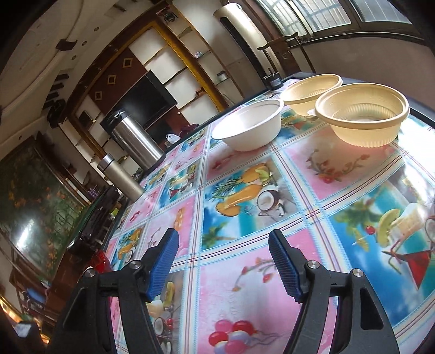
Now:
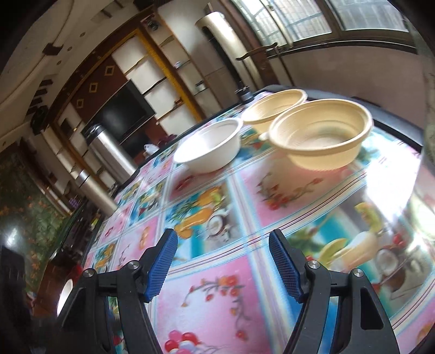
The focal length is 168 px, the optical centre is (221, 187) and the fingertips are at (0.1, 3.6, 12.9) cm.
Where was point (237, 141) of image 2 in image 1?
[279, 119]
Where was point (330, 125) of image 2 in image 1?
[370, 107]
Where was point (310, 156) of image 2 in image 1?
[360, 130]
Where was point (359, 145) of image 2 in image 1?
[399, 125]
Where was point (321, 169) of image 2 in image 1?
[367, 146]
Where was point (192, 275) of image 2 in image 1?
[244, 254]
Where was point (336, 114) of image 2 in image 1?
[374, 97]
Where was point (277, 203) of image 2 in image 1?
[330, 176]
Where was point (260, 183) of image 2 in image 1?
[309, 159]
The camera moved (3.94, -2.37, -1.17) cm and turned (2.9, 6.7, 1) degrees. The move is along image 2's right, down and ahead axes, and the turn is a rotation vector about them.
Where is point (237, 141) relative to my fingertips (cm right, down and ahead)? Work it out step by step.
In image 1: (279, 119)
Lens distortion: too large to triangulate
Depth by eye ≈ 28.7 cm
Right of the camera ≈ 2.8 cm
Down from the camera ≈ -8.1 cm
From the fingertips = (right, down, depth) - fingertips = (2.8, -8.1, 28.7) - (0.1, 3.6, 12.9) = (2.7, -11.7, 15.8) cm
Is that point where the fingertips would close? no
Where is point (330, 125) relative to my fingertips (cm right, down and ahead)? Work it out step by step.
In image 1: (370, 107)
Lens distortion: too large to triangulate
Depth by eye ≈ 21.0 cm
Right of the camera ≈ 17.1 cm
Down from the camera ≈ -9.6 cm
From the fingertips = (right, down, depth) - fingertips = (17.1, -9.6, 21.0) - (0.1, 3.6, 12.9) = (17.0, -13.2, 8.1) cm
Is that point where the fingertips would close? no
